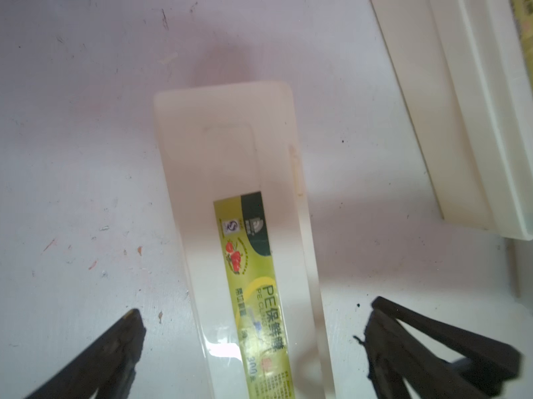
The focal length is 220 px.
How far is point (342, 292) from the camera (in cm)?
25.5
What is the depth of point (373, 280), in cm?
26.3
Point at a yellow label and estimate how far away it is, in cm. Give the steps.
Location: (248, 263)
Endpoints: (231, 303), (278, 295)
Size in the image = √((278 − 231)² + (303 − 295)²) = 48 px
True size ≈ 3.1 cm
Distance = focal length × true size / size in the image = 220 × 3.1 / 48 = 14.2 cm
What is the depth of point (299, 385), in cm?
15.9
